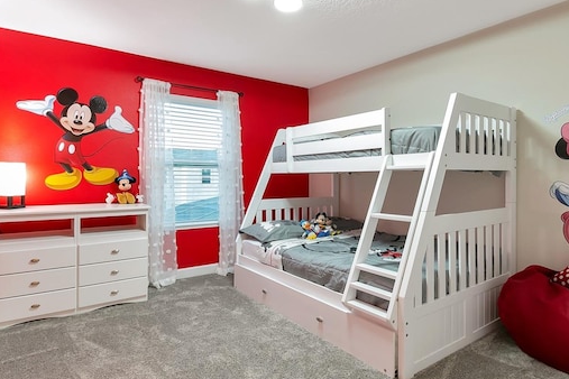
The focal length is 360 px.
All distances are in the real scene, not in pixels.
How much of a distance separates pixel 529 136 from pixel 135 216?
3.34 m

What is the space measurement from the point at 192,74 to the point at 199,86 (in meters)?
0.14

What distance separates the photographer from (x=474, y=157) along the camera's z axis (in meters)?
2.23

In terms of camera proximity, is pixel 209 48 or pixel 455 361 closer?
pixel 455 361

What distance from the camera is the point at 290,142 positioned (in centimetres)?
330

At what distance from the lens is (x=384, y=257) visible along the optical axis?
8.19 ft

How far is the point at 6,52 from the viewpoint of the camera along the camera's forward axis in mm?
2786

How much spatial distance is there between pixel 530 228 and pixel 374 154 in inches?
48.4

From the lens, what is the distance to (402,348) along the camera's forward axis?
6.27 ft

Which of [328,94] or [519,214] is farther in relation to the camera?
[328,94]

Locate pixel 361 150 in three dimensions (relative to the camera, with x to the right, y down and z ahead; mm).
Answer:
(568, -287, 2617)

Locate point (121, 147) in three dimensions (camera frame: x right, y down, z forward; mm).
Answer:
(-1527, -398, 3328)

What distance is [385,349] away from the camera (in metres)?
1.96

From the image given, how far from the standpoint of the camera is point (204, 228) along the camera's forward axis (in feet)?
12.6

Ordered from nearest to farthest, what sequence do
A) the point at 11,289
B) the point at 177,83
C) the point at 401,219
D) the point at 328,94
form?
the point at 401,219 → the point at 11,289 → the point at 177,83 → the point at 328,94

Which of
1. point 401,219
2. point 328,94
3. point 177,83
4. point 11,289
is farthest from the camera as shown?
point 328,94

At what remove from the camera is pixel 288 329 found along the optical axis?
2.51 m

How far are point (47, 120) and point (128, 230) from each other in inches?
45.0

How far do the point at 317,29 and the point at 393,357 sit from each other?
2.32m

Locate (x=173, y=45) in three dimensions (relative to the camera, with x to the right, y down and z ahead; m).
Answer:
(-0.98, -1.27, 3.08)

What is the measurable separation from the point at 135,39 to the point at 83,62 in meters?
0.55

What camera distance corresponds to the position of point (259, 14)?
2.48 metres

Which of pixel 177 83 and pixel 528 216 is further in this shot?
pixel 177 83
